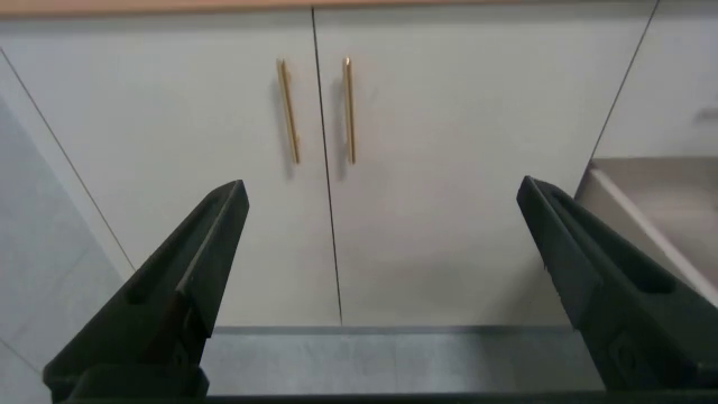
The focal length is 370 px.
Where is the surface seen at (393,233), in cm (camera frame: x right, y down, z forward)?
(6.1, 4.8, 65.4)

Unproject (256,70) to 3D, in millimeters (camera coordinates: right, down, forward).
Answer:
(-132, -177, 468)

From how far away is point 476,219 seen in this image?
63.5 cm

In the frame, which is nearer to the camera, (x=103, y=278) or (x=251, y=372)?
(x=103, y=278)

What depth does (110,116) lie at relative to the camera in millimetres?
506

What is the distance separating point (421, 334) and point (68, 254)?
0.749 meters

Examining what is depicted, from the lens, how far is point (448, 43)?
1.480 ft

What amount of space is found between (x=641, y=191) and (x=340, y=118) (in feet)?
1.685

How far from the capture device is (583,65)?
47.1 cm

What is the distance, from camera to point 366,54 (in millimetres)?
458

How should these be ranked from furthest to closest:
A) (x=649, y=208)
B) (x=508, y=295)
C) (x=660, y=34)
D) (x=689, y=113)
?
1. (x=508, y=295)
2. (x=649, y=208)
3. (x=689, y=113)
4. (x=660, y=34)

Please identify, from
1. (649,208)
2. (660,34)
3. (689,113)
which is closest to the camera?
(660,34)

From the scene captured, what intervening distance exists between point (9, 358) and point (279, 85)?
0.544 meters

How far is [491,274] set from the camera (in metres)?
0.729

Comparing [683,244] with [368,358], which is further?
[368,358]

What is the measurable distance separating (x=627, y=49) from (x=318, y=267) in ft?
1.913

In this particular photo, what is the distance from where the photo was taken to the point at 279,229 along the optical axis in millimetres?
644

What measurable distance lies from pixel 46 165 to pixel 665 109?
923 mm

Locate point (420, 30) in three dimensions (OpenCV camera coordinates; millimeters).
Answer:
(74, -214, 441)

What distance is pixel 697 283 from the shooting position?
1.330ft

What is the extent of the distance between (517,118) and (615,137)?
16.0 centimetres

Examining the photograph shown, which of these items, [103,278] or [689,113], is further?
[103,278]

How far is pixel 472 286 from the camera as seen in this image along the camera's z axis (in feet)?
2.466
